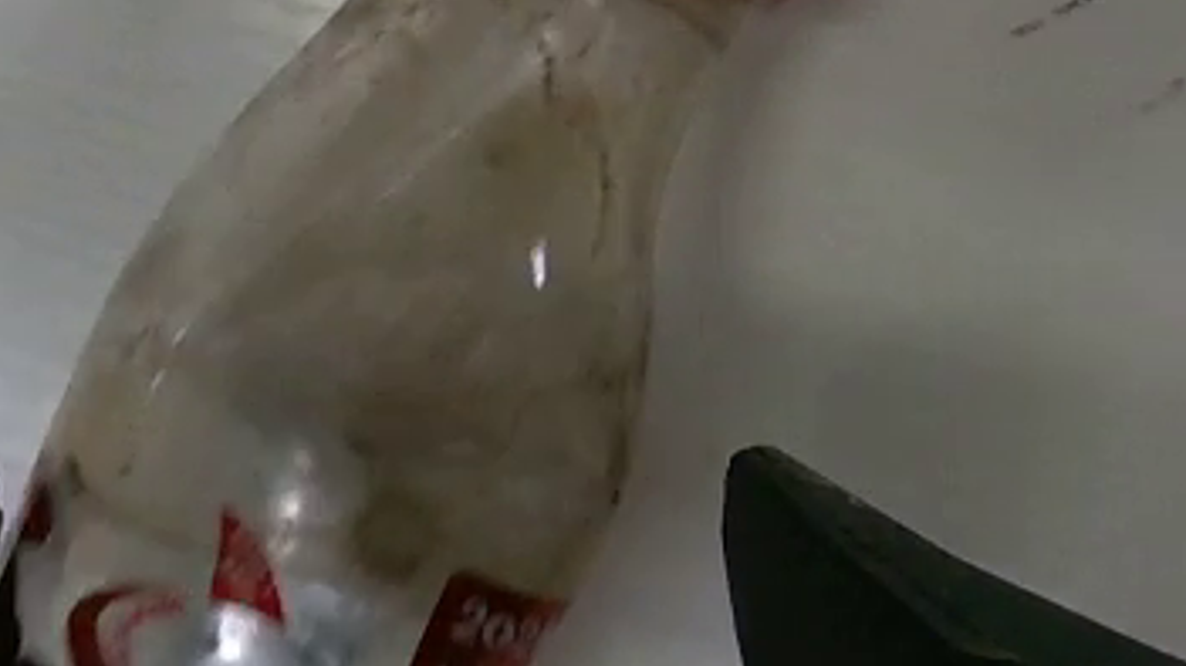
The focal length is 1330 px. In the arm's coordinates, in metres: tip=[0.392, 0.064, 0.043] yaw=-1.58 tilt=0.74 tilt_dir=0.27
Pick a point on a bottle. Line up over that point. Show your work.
Bottle: at (326, 491)
Where the gripper would land: (353, 475)
Offset right in the image ~ 0.002 m
Offset up in the image ~ 0.002 m
Image right, in the arm's axes = (cos(yaw), sin(yaw)) = (cos(-1.58), sin(-1.58)) = (-0.009, -1.000)
Image up, in the arm's axes = (-sin(yaw), cos(yaw)) = (1.000, -0.009)
Move = offset right * image right + offset up * image up = 0.002 * (-0.009, -1.000) + 0.002 * (1.000, -0.009) = (0.002, -0.002) m
Target = tip + move = (0.392, 0.064) + (0.002, -0.002) = (0.394, 0.062) m
Length of the move = sqrt(0.002**2 + (-0.002)**2) = 0.003 m
Lined up before moving (within 0.02 m)? 0.003 < 0.02, so yes
